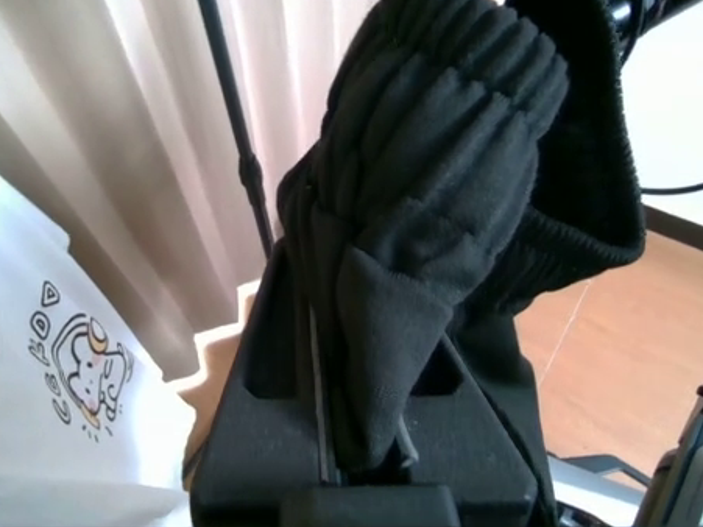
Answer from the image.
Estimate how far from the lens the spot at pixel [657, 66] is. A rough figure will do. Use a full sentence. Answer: The distance from the camera to the spot at pixel [657, 66] is 140 cm.
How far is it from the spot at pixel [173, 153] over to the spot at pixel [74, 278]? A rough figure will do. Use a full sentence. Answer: A straight line from the spot at pixel [173, 153] to the spot at pixel [74, 278] would be 33 cm long.
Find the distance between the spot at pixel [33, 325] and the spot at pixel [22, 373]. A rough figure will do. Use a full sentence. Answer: A straight line from the spot at pixel [33, 325] to the spot at pixel [22, 373] would be 8 cm long.
